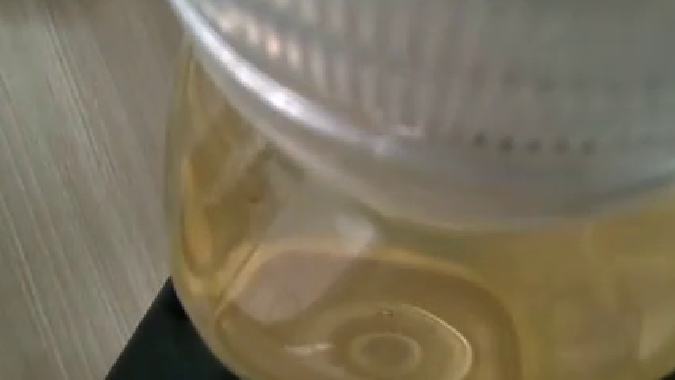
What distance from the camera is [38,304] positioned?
1.047 ft

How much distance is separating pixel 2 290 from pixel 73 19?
0.689 ft

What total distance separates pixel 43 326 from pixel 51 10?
0.770ft

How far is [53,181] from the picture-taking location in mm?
350

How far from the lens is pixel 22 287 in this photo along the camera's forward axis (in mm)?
318

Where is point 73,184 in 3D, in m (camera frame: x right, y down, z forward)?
(-0.177, -0.004, 0.356)

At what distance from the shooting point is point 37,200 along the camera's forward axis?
34.1 centimetres

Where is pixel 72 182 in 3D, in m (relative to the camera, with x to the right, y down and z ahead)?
(-0.178, -0.005, 0.356)

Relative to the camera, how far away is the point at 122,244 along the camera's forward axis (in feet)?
1.175

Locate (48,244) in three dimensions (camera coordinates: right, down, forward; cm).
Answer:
(-18.2, 3.4, 33.4)

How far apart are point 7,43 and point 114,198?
132 mm

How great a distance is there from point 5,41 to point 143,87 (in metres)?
0.093

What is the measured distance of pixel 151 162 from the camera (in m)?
0.391

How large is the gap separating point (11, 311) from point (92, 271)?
49 mm

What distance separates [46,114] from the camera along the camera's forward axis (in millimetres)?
364

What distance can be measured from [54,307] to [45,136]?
0.382 feet

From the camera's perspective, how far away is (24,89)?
0.363m

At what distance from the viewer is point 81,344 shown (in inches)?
12.69
